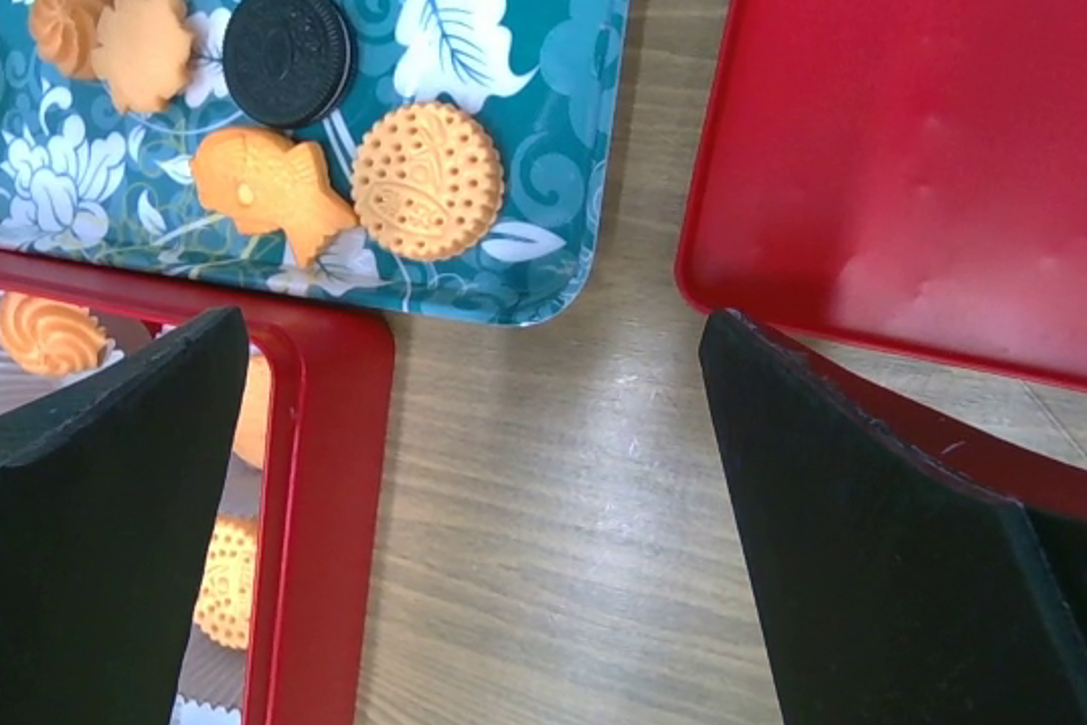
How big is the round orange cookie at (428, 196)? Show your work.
True span ≈ 4.6 cm
Endpoints: (428, 104), (428, 260)
Span in pixels = 260 − 104 = 156 px
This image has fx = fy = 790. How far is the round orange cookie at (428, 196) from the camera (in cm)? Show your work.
Depth = focal length × true span ÷ span in pixels = 790 × 4.6 ÷ 156 = 23.3 cm
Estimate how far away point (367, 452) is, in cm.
25.6
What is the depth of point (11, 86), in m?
0.313
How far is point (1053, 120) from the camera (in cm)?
19.2
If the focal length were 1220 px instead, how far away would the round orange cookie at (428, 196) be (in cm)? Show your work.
Depth = focal length × true span ÷ span in pixels = 1220 × 4.6 ÷ 156 = 36.0 cm
